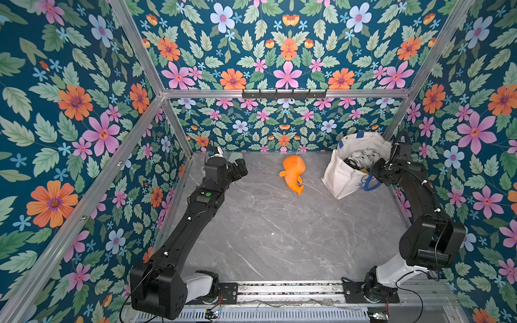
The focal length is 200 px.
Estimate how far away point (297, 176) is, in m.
1.068
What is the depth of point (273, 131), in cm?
115.0
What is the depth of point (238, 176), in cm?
72.1
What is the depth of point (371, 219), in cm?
95.8
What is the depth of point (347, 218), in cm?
95.9
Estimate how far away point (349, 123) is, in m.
1.111
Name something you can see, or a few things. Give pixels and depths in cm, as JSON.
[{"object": "orange plush whale toy", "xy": [294, 166], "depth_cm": 105.4}]
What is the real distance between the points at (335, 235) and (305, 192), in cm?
25.8
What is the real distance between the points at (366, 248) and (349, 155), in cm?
47.7
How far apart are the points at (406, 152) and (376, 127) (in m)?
0.517
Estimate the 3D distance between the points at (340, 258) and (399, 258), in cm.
32.9
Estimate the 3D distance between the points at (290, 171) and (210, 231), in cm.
49.9
